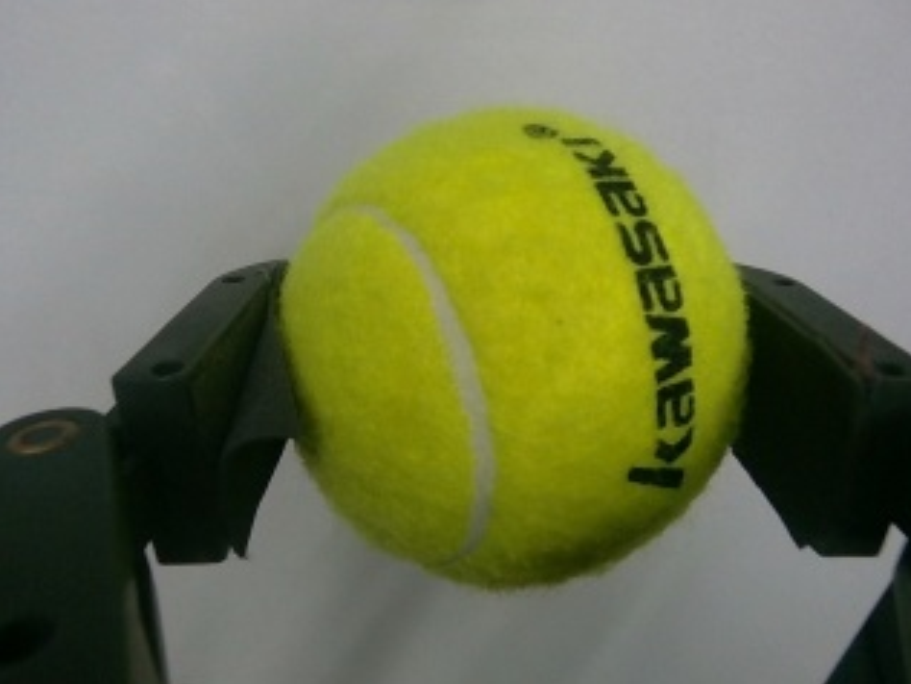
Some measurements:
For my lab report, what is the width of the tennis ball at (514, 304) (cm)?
5cm
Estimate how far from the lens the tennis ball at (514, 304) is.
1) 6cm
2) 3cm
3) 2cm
1)
